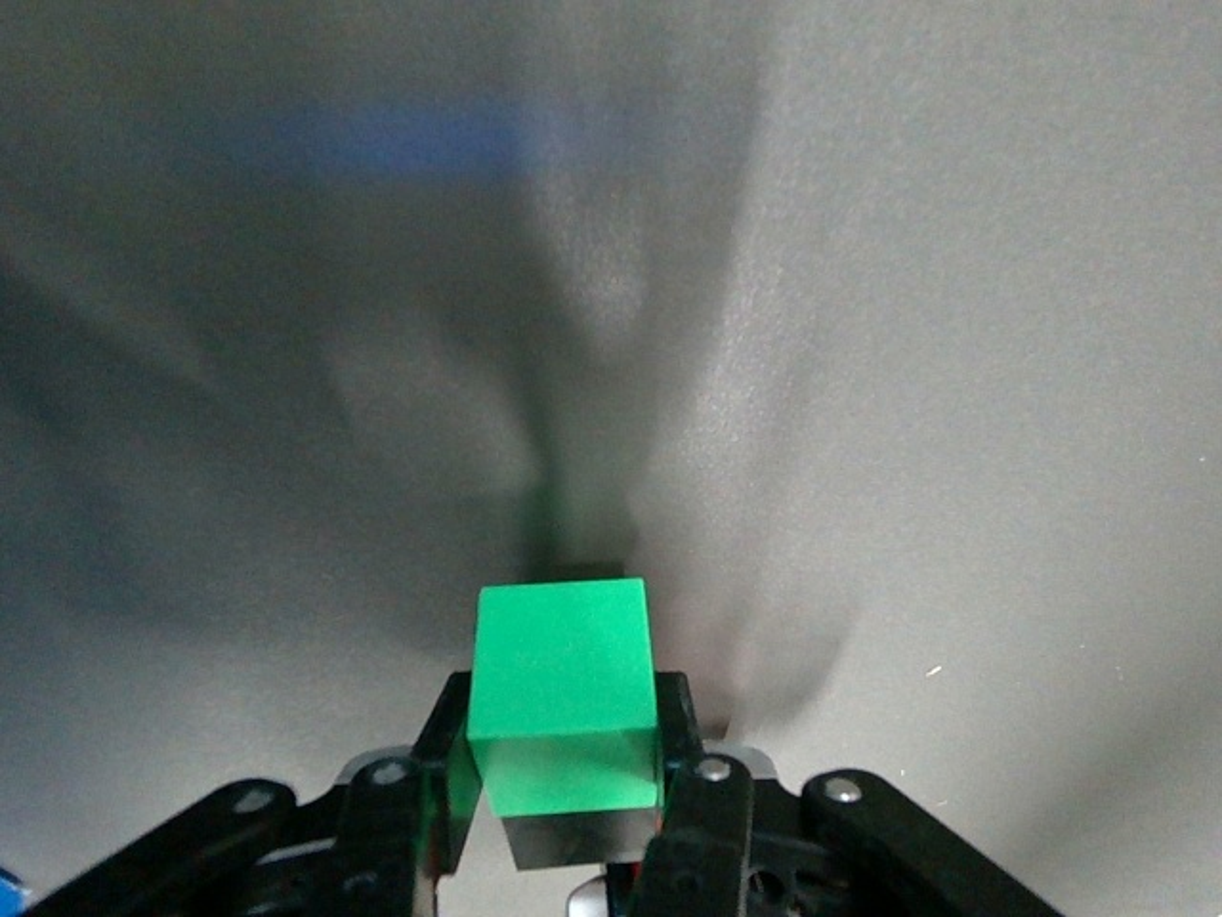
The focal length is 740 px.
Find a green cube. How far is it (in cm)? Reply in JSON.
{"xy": [566, 688], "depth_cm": 13.3}
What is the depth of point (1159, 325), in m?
0.14
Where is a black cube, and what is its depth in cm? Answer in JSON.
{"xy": [573, 835], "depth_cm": 15.5}
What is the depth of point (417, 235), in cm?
11.5
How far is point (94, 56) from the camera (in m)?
0.10
